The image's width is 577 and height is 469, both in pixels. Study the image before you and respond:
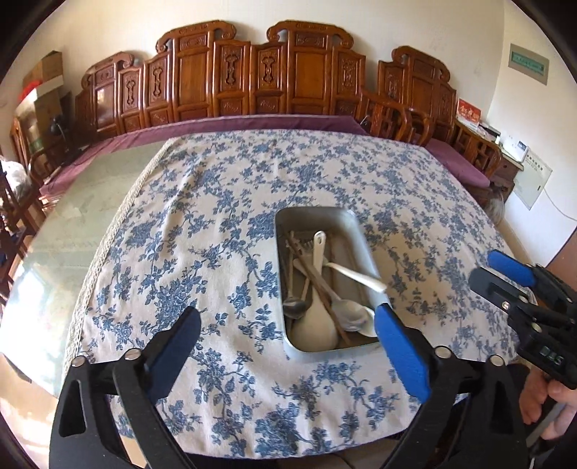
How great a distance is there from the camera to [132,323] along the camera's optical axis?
0.779 feet

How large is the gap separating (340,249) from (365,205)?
0.14 m

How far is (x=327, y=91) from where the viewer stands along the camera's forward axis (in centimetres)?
109.5

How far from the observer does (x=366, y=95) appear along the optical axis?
1.03 m

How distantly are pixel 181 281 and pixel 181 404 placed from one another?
0.17 m

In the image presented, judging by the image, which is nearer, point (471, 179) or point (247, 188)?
point (247, 188)

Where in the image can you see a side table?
[506,169]

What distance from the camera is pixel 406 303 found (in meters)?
0.29

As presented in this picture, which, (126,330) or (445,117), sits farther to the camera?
(445,117)

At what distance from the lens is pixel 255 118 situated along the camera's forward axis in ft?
3.59

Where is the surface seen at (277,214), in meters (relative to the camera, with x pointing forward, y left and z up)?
(0.312, 0.015, 0.044)

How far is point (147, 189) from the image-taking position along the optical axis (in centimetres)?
43.4

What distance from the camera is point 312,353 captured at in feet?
0.62

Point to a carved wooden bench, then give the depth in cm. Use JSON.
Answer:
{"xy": [252, 79], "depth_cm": 102.5}

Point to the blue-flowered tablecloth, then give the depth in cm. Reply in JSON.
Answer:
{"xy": [202, 224], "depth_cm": 36.8}

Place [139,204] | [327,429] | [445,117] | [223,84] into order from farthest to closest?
[445,117] → [223,84] → [139,204] → [327,429]

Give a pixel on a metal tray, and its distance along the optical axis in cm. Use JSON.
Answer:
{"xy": [355, 226], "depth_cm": 31.6}

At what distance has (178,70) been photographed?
91.2cm

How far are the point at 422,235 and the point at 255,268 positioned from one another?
12.82 inches

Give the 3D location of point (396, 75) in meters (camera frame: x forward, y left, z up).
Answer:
(1.014, -0.714, 1.121)

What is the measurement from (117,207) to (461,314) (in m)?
0.72
